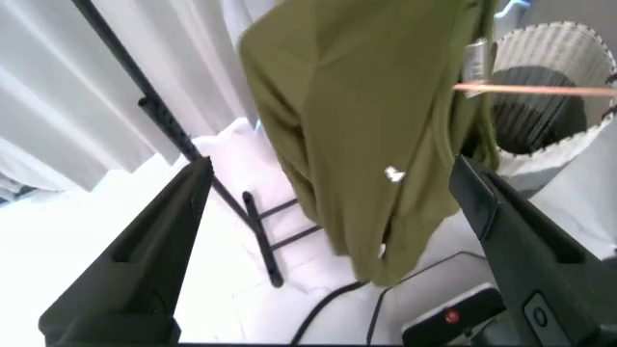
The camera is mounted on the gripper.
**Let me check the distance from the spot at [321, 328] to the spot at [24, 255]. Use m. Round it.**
Approx. 1.27m.

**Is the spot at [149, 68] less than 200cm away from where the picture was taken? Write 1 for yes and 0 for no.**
1

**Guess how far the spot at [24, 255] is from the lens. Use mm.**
Approx. 1298mm.

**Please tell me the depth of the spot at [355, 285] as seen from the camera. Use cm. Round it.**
Approx. 105cm.

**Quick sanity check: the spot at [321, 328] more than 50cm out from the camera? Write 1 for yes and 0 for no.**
1

